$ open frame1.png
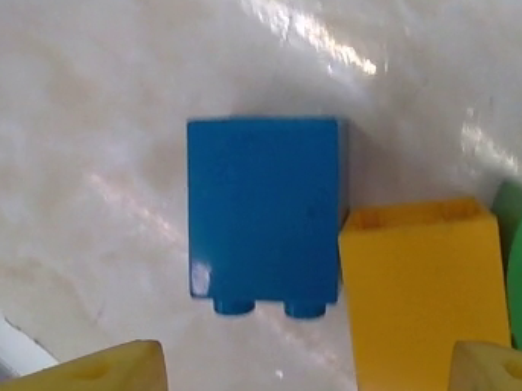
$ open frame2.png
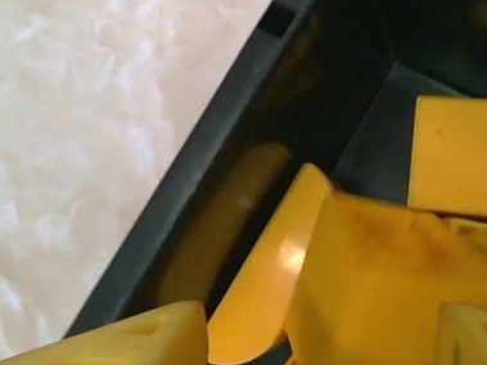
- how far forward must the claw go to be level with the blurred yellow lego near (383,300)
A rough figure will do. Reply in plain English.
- Along where the gripper points, the separation between its tips and the blurred yellow lego near (383,300) is 2 cm.
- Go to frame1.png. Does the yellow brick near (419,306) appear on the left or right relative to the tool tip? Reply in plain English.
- Relative to my fingers, the yellow brick near (419,306) is on my right.
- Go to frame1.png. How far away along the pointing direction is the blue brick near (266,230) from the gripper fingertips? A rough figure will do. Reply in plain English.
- Along the gripper's pointing direction, the blue brick near (266,230) lies ahead of the fingertips by 4 cm.
